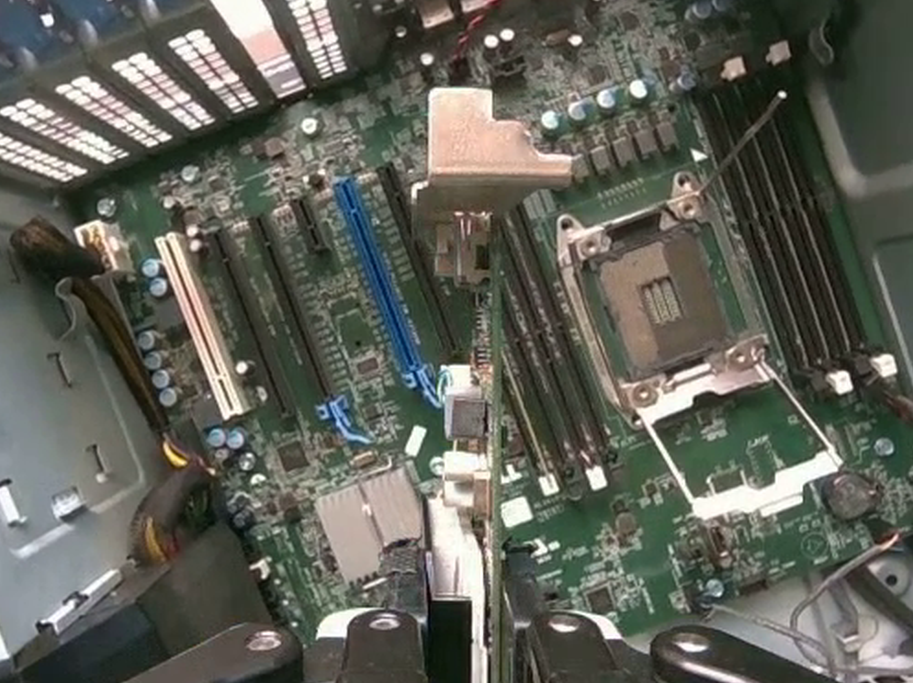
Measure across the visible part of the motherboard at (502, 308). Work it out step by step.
Real size ~ 29.3 cm
Endpoints: (398, 37), (628, 633)
Size in pixels = sqrt((628 - 398)**2 + (633 - 37)**2) = 639 px
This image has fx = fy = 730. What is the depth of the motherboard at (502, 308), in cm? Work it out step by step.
Distance from the camera = focal length * real size / size in pixels = 730 * 29.3 / 639 = 33.5 cm
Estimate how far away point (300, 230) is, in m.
0.323
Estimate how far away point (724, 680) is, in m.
0.094
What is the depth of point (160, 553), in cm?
26.8
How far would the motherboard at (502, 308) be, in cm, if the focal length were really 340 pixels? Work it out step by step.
Distance from the camera = focal length * real size / size in pixels = 340 * 29.3 / 639 = 15.6 cm
